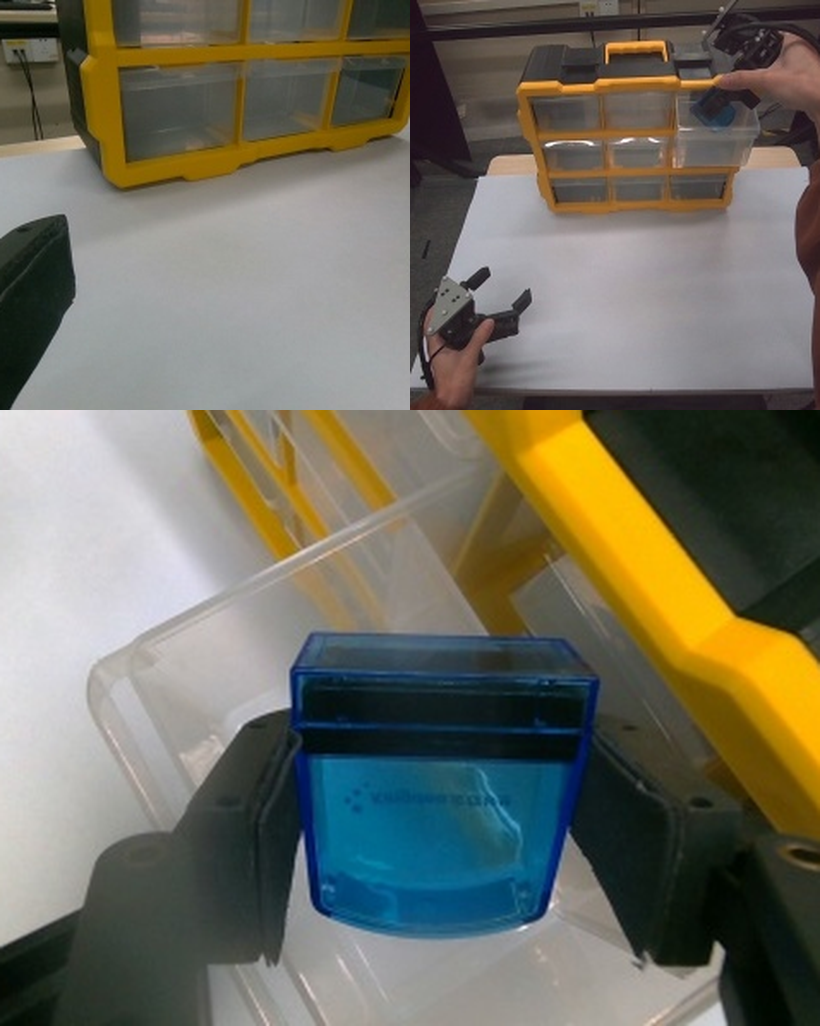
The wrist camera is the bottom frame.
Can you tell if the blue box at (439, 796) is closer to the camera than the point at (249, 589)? Yes.
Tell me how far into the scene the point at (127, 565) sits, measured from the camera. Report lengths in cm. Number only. 40.7
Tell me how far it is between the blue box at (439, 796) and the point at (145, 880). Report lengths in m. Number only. 0.044
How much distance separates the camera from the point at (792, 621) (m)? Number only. 0.104
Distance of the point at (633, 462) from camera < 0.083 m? No.
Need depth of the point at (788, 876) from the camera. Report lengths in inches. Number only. 2.5
